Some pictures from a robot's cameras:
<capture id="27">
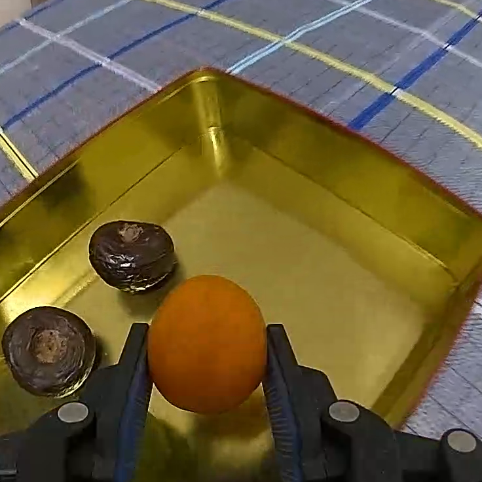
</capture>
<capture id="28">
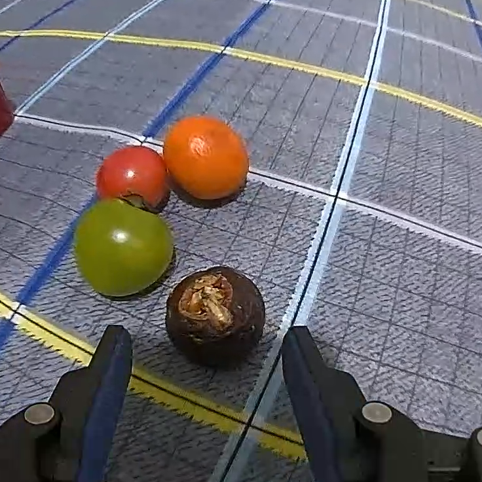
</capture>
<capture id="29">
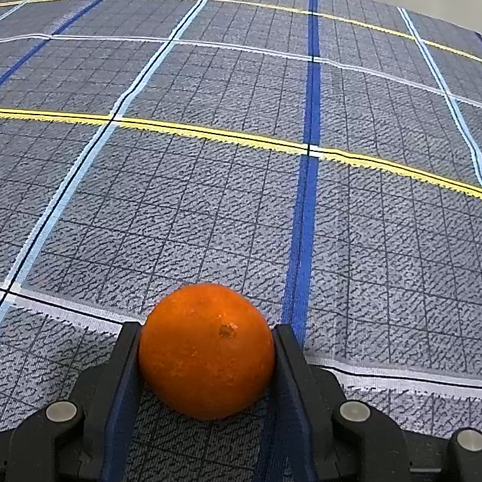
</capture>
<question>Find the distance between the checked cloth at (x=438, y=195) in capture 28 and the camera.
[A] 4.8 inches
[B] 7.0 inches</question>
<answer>[B] 7.0 inches</answer>
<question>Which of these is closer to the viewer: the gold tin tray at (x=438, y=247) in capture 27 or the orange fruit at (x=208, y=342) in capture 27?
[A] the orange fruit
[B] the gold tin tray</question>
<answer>[A] the orange fruit</answer>
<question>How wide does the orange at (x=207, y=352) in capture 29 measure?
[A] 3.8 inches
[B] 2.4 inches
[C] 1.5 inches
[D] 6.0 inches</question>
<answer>[C] 1.5 inches</answer>
